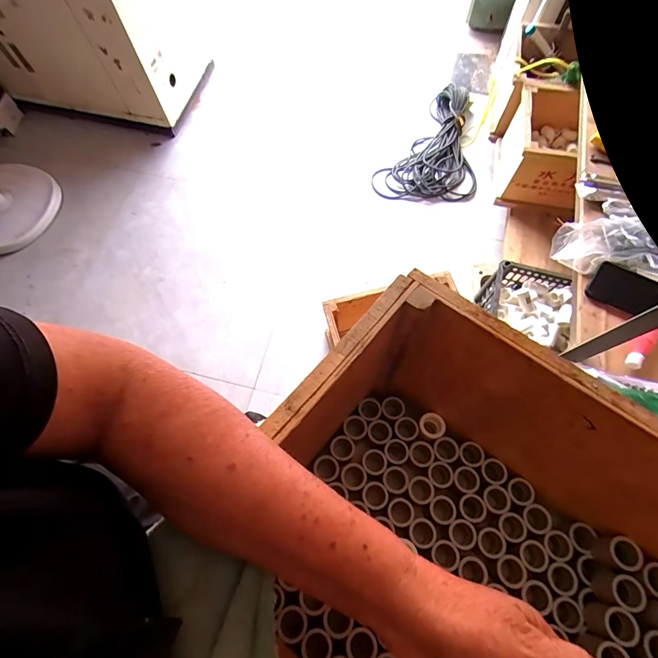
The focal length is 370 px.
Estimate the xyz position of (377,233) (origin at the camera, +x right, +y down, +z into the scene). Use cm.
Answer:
(24.1, -47.6, 187.3)

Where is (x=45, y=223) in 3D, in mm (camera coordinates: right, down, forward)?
(-1420, -526, 1864)

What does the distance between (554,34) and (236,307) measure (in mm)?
1547

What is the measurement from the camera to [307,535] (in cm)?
20.8

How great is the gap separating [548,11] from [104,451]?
196.8cm

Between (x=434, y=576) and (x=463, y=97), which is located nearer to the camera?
(x=434, y=576)

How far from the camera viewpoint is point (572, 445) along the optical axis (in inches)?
14.07

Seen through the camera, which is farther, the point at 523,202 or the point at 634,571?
the point at 523,202

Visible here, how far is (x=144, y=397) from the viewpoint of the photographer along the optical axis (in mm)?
221

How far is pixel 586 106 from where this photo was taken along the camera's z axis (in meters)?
0.973

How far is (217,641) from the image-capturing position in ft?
0.708

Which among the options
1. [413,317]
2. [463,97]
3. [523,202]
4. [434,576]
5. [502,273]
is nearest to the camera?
[434,576]

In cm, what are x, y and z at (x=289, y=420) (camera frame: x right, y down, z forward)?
(-3.1, 7.1, 28.7)

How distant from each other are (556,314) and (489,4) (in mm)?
1673

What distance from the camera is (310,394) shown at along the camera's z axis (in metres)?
0.300

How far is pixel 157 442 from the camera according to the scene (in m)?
0.211

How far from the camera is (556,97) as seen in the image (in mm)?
1329

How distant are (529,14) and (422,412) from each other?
68.15 inches

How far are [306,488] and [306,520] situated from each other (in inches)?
0.69

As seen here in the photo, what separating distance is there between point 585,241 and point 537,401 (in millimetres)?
649

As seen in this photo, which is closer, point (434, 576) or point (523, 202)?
point (434, 576)

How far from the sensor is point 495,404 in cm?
40.1

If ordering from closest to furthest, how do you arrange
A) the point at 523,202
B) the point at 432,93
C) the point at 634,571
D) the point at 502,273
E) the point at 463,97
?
1. the point at 634,571
2. the point at 502,273
3. the point at 523,202
4. the point at 463,97
5. the point at 432,93
